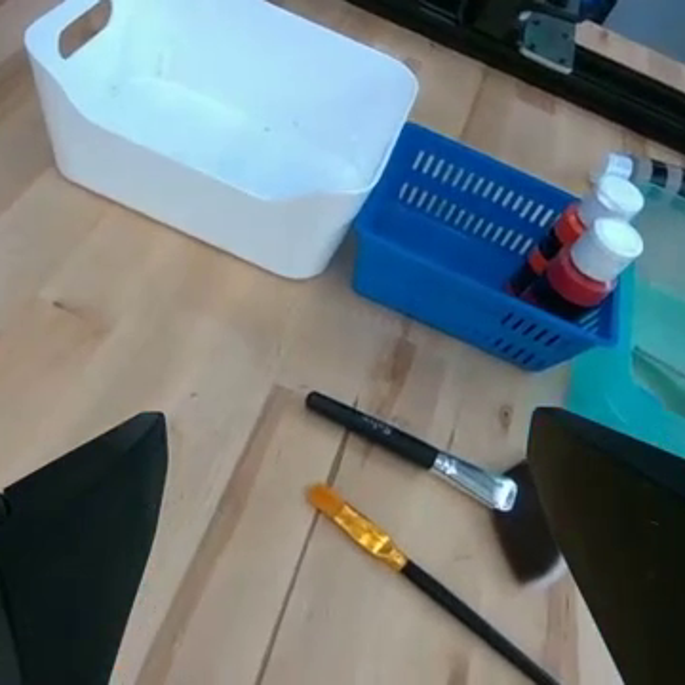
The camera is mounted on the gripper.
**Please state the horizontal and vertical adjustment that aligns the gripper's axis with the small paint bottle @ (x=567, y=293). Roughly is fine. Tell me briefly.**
The gripper should go 0.13 m right and 0.04 m down.

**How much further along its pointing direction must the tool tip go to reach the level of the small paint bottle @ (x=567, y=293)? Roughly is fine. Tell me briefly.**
0.22 m or so.

